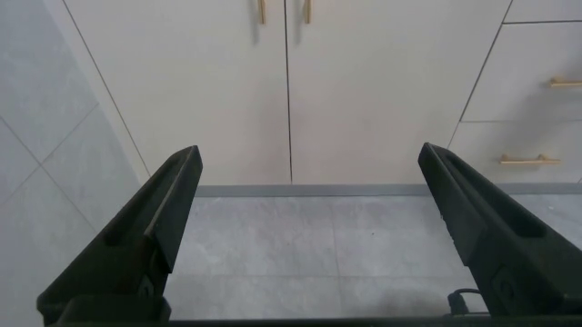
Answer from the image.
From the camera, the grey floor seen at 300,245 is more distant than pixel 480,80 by 24.1 centimeters.
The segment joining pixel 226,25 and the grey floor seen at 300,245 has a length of 60.4 centimeters.
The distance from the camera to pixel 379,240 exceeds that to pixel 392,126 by 14.5 centimeters.
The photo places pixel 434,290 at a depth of 74.9 centimeters.
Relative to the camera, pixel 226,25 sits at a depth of 54.5 centimeters.
